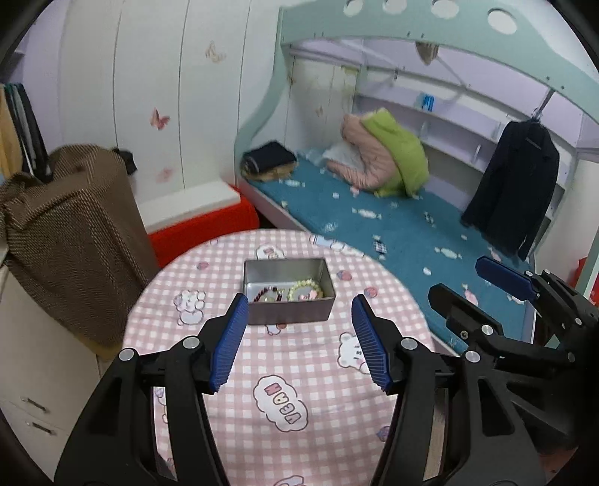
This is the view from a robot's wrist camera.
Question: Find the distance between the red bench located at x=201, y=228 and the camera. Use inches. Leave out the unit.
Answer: 47.2

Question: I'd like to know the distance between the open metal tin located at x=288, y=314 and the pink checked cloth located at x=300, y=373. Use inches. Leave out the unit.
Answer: 3.8

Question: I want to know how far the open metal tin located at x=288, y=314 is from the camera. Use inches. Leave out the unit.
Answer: 13.9

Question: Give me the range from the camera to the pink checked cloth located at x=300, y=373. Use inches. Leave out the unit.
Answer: 12.0

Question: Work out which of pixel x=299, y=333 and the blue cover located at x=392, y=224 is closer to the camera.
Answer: pixel x=299, y=333

